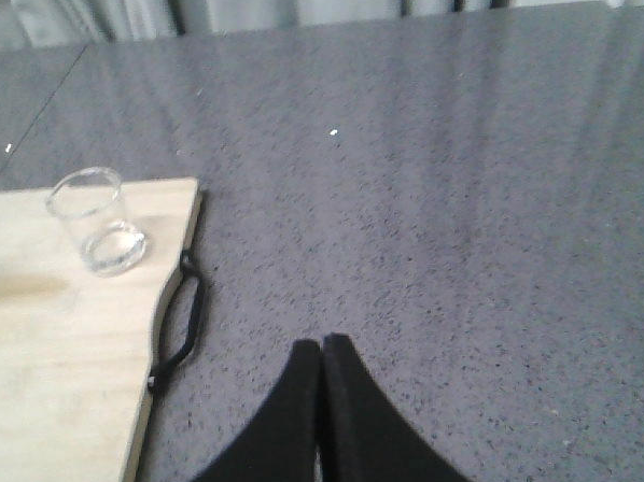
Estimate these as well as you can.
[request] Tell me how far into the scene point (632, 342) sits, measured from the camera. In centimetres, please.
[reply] 32.7
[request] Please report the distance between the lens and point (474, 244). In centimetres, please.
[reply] 39.8
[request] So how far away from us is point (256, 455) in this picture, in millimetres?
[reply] 72
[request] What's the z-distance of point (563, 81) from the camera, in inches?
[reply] 21.5
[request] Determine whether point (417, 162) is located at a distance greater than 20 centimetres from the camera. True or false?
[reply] True.
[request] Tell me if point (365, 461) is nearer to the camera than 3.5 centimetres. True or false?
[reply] False.
